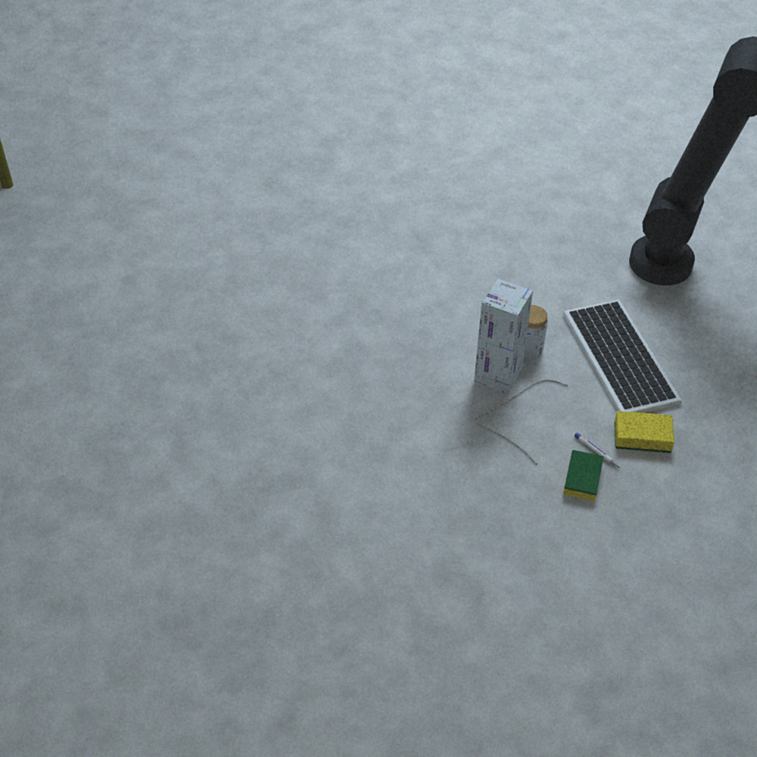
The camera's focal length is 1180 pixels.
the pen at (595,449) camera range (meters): 2.26
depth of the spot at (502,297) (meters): 2.24
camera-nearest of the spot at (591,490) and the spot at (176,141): spot at (591,490)
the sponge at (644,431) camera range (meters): 2.26
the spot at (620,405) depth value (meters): 2.33
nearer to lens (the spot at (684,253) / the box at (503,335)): box at (503,335)
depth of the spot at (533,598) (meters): 2.06
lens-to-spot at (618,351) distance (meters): 2.43
